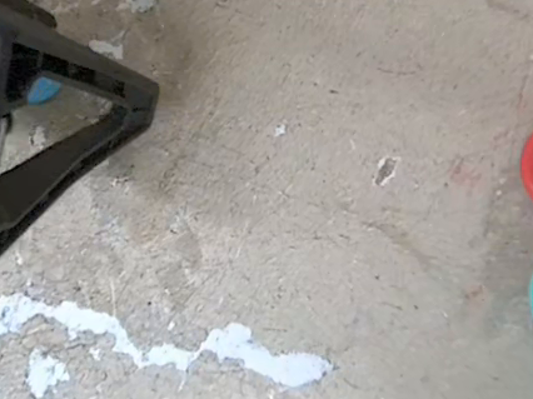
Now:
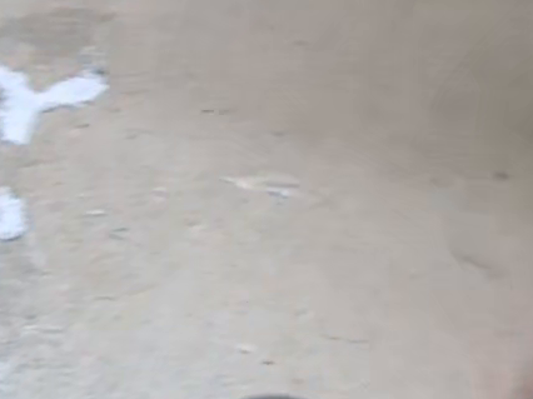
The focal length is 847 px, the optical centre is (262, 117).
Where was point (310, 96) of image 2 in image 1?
out of view
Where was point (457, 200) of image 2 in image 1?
out of view
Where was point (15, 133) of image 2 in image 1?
out of view
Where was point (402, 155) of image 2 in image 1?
out of view
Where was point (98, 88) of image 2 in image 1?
out of view
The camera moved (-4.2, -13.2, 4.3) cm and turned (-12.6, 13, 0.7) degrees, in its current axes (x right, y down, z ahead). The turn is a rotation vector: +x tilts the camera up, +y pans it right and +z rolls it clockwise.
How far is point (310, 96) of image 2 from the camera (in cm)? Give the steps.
Match in image 1: out of view, so can't triangulate
Estimated depth ≈ 23.6 cm
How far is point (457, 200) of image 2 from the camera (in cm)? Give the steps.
Match in image 1: out of view, so can't triangulate
Estimated depth ≈ 23.3 cm
